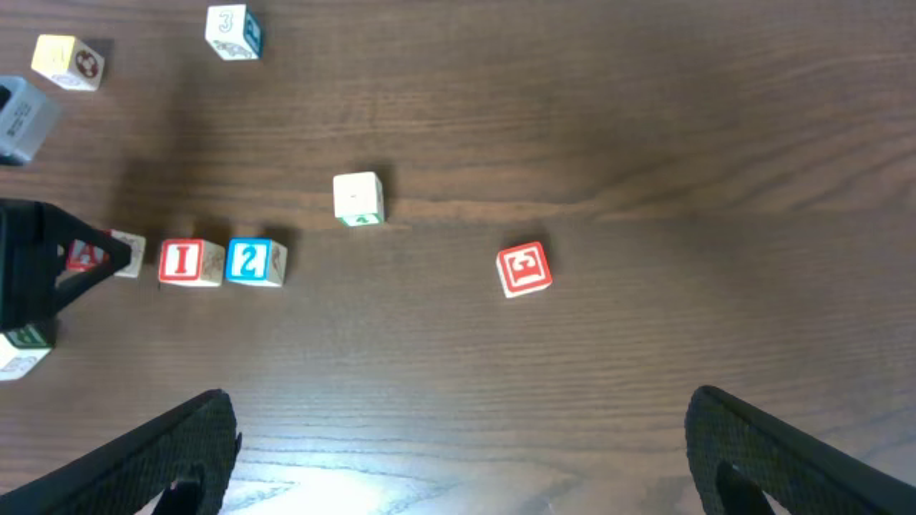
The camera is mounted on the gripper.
With y measured downward from the top of the image, whose center has the higher y number, the red-faced cube seen at (523, 269) or the pale cube seen at (358, 186)? Return JSON.
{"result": "the red-faced cube"}
In the camera image, which one lacks the other on its left side: the pale cube seen at (358, 186) or the red-faced cube seen at (523, 269)? Return JSON.
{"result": "the pale cube"}
If something were placed exactly halfway between the red-faced cube seen at (523, 269) and the blue-marked cube seen at (255, 262), would it appear to the left of the red-faced cube seen at (523, 269)? Return JSON.
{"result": "yes"}
Should an alarm that triggers when the blue-marked cube seen at (255, 262) is left of the gripper in the camera view stay silent? Return JSON.
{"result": "no"}
Suppose a hand presses on the camera-view right side of the pale cube seen at (358, 186) and shoves it sideways; will the pale cube seen at (358, 186) go away from the gripper or toward the gripper? Return JSON.
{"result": "away from the gripper"}
